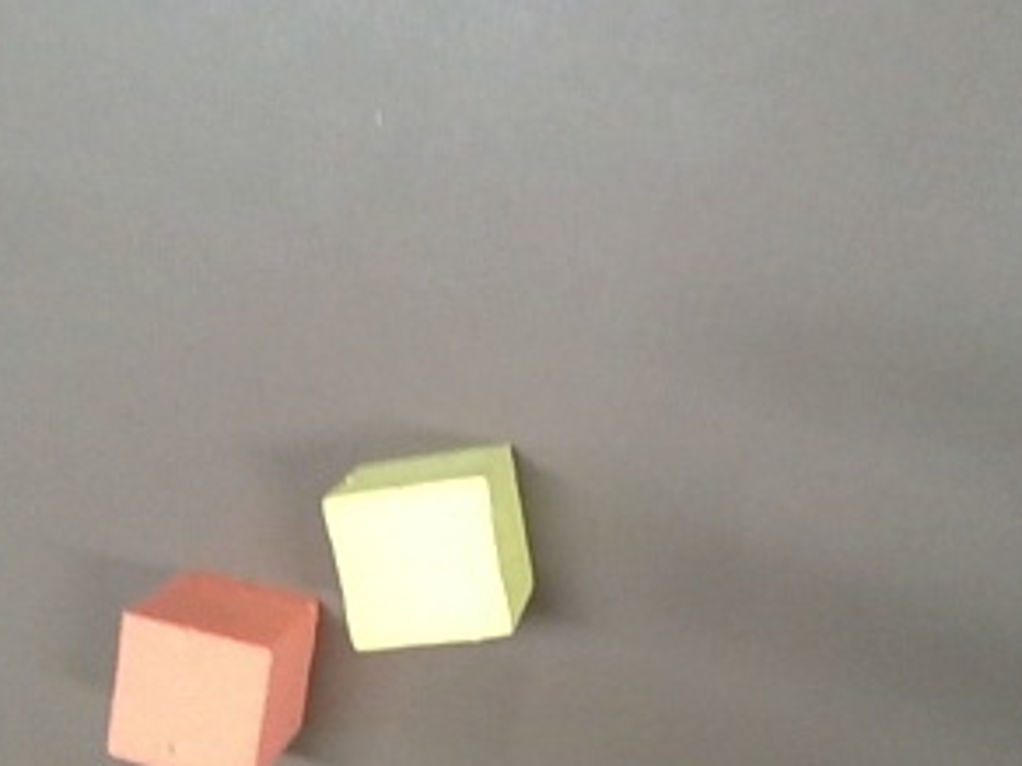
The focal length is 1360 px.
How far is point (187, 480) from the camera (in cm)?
56.5
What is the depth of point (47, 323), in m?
0.560
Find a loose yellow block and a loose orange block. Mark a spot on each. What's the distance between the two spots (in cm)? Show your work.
Loose yellow block: pixel (428, 554), depth: about 49.4 cm
Loose orange block: pixel (211, 680), depth: about 51.4 cm
Offset across the image: about 9.7 cm
Depth offset = 51.4 - 49.4 = 2.0 cm
Straight-line distance = sqrt(offset across the image^2 + depth offset^2) = sqrt(9.7^2 + 2.0^2) = 9.9 cm
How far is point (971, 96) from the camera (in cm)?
49.3
